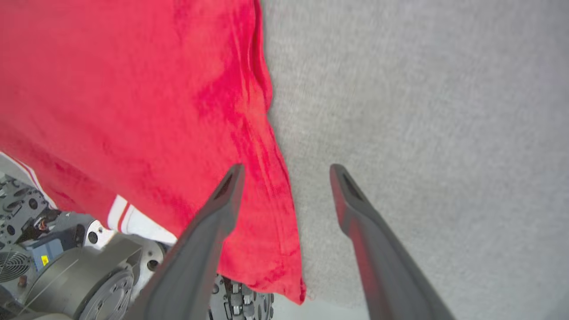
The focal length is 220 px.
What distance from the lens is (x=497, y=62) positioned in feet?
0.471

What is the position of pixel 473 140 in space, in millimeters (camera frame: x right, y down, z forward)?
(138, -12, 153)

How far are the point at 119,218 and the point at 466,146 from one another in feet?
0.977

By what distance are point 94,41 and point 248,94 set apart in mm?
126

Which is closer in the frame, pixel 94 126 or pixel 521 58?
pixel 521 58

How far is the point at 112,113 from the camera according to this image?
0.171 m

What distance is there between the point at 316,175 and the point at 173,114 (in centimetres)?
12.0

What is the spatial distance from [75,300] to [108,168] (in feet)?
0.815

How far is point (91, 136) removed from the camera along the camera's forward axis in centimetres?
17.6

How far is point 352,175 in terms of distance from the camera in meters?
0.164

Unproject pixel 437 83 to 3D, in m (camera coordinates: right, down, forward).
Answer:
(0.107, -0.052, 0.148)

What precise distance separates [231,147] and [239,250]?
8.9cm

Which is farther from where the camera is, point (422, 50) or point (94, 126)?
point (94, 126)

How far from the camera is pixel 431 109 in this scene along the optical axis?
5.94 inches

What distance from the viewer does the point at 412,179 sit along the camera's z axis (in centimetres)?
16.1

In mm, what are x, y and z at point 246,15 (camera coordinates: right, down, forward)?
(-25, -95, 143)

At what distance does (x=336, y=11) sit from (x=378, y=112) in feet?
0.243

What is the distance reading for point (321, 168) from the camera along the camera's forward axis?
0.165 metres

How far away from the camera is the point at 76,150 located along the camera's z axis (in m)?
0.178

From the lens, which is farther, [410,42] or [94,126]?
[94,126]

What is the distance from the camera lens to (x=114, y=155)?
179 millimetres
